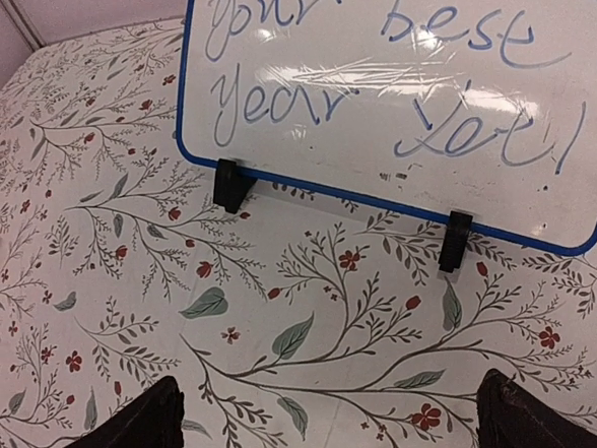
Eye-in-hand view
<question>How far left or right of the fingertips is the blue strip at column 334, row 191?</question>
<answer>right: 0.5 centimetres</answer>
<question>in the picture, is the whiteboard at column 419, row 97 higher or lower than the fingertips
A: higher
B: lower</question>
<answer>A</answer>
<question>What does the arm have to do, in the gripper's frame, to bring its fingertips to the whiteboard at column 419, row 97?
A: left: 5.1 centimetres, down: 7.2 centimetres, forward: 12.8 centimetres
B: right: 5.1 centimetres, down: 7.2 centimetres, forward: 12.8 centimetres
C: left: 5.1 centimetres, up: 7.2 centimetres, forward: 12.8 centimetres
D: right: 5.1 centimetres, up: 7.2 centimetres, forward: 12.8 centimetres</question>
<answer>D</answer>
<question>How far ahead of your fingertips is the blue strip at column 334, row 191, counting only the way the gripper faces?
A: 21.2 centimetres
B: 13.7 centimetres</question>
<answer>B</answer>
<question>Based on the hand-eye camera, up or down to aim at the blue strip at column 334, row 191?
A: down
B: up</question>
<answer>B</answer>
